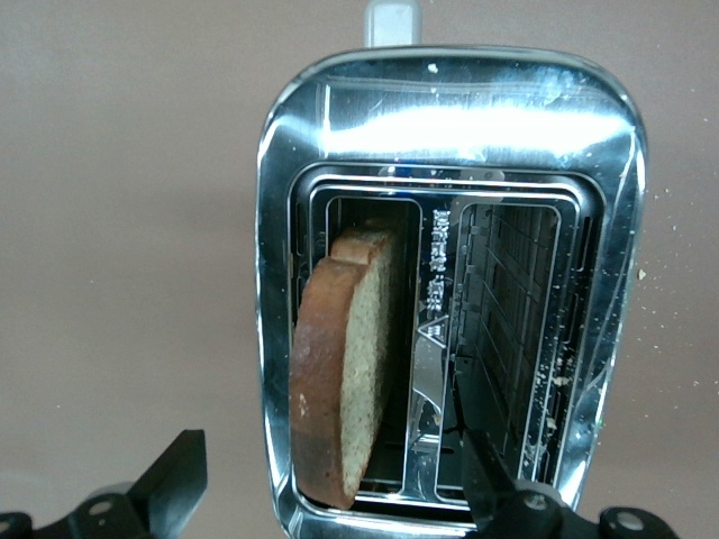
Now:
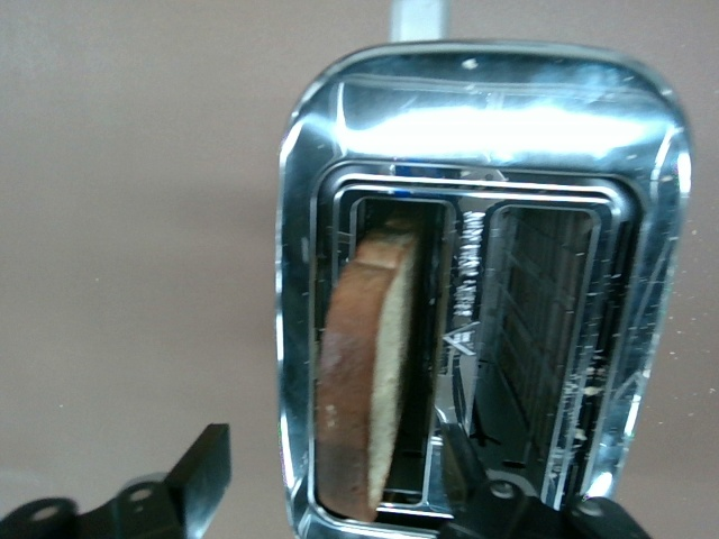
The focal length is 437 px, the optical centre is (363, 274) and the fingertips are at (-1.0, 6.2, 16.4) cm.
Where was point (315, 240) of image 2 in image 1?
[290, 239]
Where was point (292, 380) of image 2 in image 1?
[273, 373]
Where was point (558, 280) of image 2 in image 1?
[531, 274]
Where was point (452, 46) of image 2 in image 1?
[416, 51]
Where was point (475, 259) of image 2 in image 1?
[443, 255]
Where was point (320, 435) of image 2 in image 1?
[293, 423]
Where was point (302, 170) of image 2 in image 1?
[277, 171]
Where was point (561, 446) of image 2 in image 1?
[533, 434]
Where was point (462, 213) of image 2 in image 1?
[431, 211]
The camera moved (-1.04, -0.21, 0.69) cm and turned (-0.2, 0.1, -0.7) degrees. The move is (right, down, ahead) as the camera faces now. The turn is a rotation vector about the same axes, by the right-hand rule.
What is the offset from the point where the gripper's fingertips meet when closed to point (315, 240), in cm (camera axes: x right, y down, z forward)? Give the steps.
Same point in image 1: (290, 239)
Lens distortion: small
Corrected for the turn = (290, 239) rotated by (0.2, -0.1, 0.7) degrees = (290, 237)
Parallax in x = 290 − 315 = -25 px
Pixels from centre = 290 − 363 = -73 px
Depth = (focal length × move right − pixels from centre × move ahead) ÷ parallax = (437 × (-1.04) − (-73) × 0.69) ÷ (-25) = (-454.48 − (-50.37)) ÷ (-25) = -404.11 ÷ (-25) = 16.2 cm
Right of the camera = (x − centre x) × depth ÷ focal length = (315 − 363) × 16.2 ÷ 437 = -1.8 cm
Down from the camera = (y − centre y) × depth ÷ focal length = (240 − 274) × 16.2 ÷ 437 = -1.3 cm
From the fingertips = (right, down, depth) − fingertips = (-1.8, -1.3, 16.2) − (-1.0, 6.2, 16.4) = (-0.8, -7.5, -0.2) cm
Would the fingertips close on that exact spot? no
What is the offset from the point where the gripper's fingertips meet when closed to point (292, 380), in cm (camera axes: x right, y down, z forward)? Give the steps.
Same point in image 1: (273, 373)
Lens distortion: small
Corrected for the turn = (273, 373) rotated by (0.2, -0.1, 0.7) degrees = (271, 370)
Parallax in x = 271 − 292 = -21 px
Pixels from centre = 271 − 363 = -92 px
Depth = (focal length × move right − pixels from centre × move ahead) ÷ parallax = (437 × (-1.04) − (-92) × 0.69) ÷ (-21) = (-454.48 − (-63.48)) ÷ (-21) = -391 ÷ (-21) = 18.6 cm
Right of the camera = (x − centre x) × depth ÷ focal length = (292 − 363) × 18.6 ÷ 437 = -3.0 cm
Down from the camera = (y − centre y) × depth ÷ focal length = (380 − 274) × 18.6 ÷ 437 = 4.5 cm
From the fingertips = (right, down, depth) − fingertips = (-3.0, 4.5, 18.6) − (-1.0, 6.2, 16.4) = (-2.0, -1.7, 2.2) cm
Would the fingertips close on that exact spot? no
